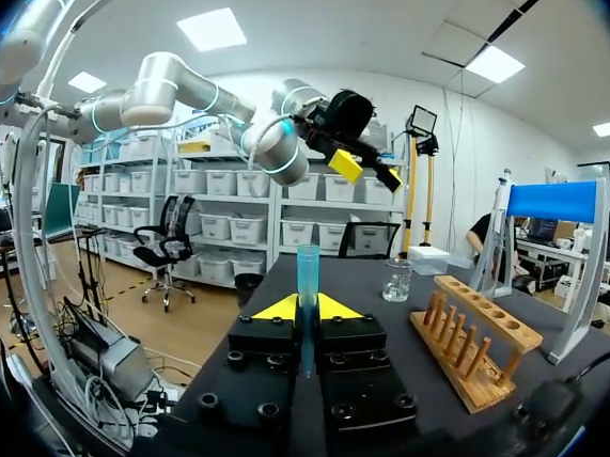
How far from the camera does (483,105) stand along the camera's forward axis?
2.12 meters

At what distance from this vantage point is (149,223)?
209.2 cm

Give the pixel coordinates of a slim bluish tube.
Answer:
(308, 280)

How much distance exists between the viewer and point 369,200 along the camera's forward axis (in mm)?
1913

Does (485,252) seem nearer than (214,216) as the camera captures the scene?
Yes

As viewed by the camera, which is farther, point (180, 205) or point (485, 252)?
point (180, 205)

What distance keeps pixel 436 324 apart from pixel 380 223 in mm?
1219

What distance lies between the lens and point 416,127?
159.5cm

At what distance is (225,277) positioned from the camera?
204.3 centimetres

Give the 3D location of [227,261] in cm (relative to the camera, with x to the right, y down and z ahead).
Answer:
(-74.7, 31.8, 206.3)

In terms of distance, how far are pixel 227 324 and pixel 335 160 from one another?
1.67 m

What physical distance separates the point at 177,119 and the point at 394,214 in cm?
253.6

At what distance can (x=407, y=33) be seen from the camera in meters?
1.35

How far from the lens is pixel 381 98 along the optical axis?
2.25 meters

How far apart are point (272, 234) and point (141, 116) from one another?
5.395 ft

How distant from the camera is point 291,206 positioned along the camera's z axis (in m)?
2.30

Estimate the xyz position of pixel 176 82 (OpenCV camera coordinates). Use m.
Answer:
(-0.315, -0.346, 0.395)
